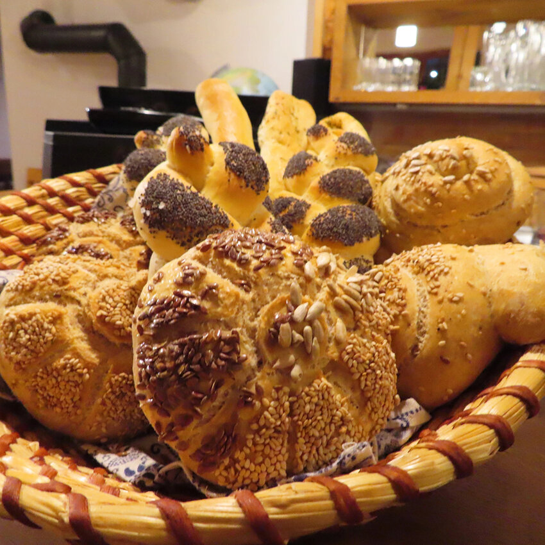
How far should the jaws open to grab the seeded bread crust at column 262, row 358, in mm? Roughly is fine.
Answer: 98 mm.
